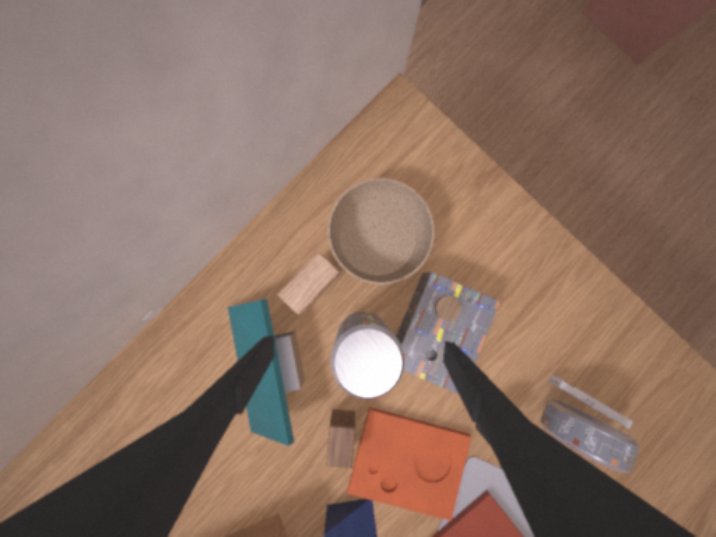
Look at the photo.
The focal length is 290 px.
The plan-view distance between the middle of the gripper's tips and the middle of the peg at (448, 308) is 10.6 cm.
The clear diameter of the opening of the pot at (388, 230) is 11.9 cm.
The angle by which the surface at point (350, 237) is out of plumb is 90 degrees.
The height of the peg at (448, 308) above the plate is 0.7 cm.
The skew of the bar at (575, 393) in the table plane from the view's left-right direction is 31 degrees.
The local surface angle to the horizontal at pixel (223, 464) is 0 degrees.
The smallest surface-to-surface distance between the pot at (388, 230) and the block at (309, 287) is 0.6 cm.
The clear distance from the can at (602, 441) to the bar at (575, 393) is 0.9 cm.
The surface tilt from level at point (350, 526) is 37 degrees.
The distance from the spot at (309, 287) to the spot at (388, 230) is 12.8 cm.
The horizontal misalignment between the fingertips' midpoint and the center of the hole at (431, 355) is 10.2 cm.
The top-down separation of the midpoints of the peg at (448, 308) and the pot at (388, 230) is 11.7 cm.
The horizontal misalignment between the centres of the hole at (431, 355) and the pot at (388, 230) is 15.4 cm.
